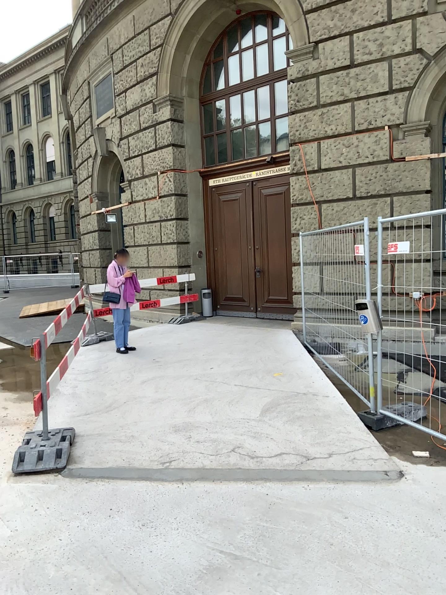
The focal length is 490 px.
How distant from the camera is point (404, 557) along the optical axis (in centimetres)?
258

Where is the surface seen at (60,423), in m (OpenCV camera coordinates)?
(-1.55, 1.21, 4.70)

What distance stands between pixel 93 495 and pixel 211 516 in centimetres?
89

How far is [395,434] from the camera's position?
4434 millimetres

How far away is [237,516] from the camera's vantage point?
3.04 meters

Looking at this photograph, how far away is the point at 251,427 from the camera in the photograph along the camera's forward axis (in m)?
4.52

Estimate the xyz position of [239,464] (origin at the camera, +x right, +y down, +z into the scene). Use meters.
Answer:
(0.12, 1.29, 3.77)

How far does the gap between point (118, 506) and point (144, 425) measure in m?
1.42

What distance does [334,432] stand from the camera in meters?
4.36

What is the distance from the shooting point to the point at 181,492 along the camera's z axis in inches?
134

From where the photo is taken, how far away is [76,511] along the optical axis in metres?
3.15

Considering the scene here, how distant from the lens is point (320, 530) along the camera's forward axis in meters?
2.87

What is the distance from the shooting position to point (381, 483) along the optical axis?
11.3ft

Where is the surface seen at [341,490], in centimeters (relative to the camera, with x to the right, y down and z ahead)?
(80, 132, 337)

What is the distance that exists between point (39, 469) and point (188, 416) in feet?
5.03
